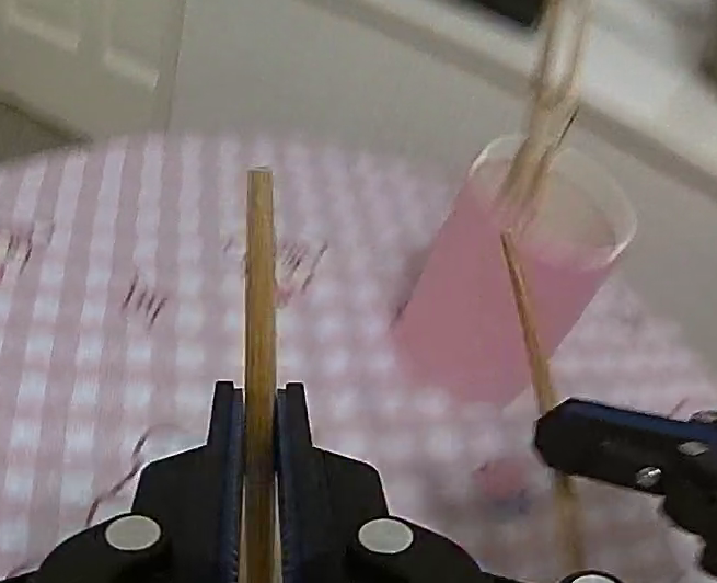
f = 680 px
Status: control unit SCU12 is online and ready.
**Could you estimate how far the point at x=471, y=20 is from the camera? Give it in inches. Leave out the unit.**
21.4

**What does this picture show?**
Black robot grippers hold thin wooden sticks near a pink translucent cup with more sticks in it, on a table with a pink and white checked cloth.

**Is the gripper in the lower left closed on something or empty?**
Closed on a wooden stick

**distance from camera to the cup at x=499, y=298? Give it in inches. Leave out the unit.**
11.4

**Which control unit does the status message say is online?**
The control unit that is online is SCU12.

